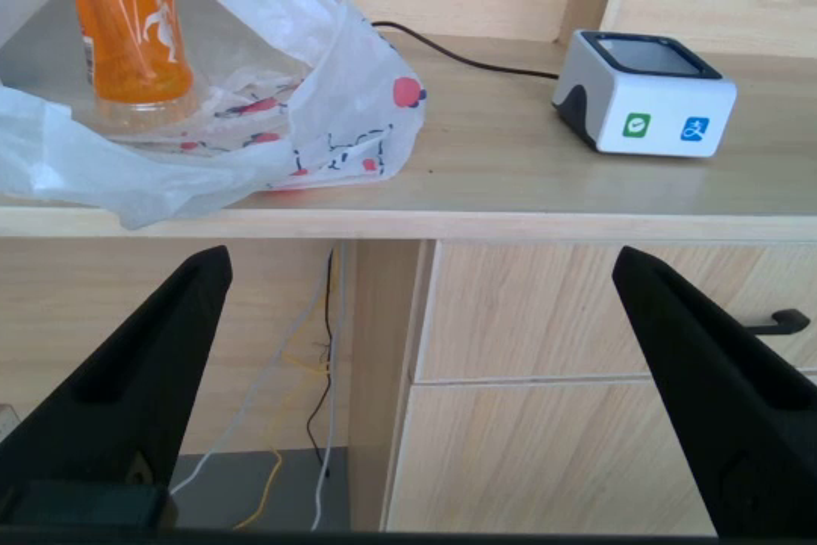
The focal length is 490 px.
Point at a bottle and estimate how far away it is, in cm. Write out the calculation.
Pixel: (139, 70)
Endpoints: (89, 69), (185, 52)
Span in the image = √((185 - 89)² + (69 - 52)²) = 97 px
Actual span ≈ 6.4 cm
Depth = focal length × actual span / span in the image = 490 × 6.4 / 97 = 32.3 cm
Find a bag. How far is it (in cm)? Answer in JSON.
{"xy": [307, 120], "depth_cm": 27.4}
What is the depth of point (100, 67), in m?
0.331
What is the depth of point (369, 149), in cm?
29.2
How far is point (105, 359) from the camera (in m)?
0.086
